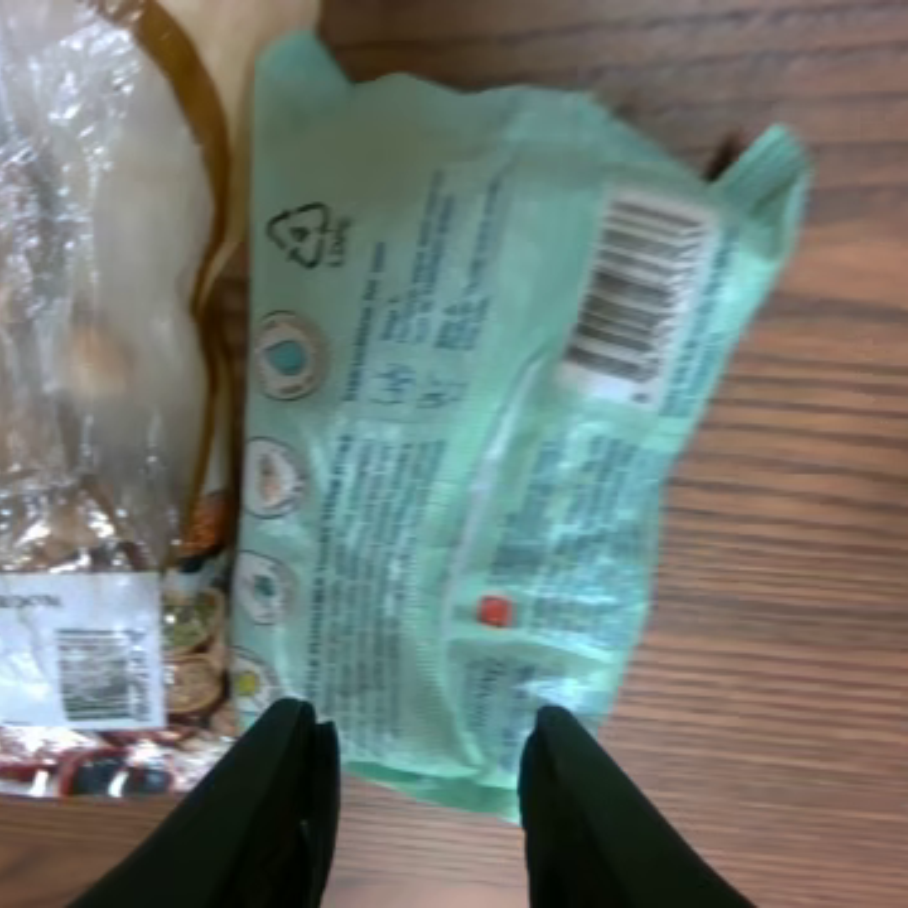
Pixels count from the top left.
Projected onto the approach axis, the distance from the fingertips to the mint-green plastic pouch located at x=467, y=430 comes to 3.5 centimetres.
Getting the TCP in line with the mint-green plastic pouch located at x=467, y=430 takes 0.8 centimetres to the right and 2.4 centimetres up.
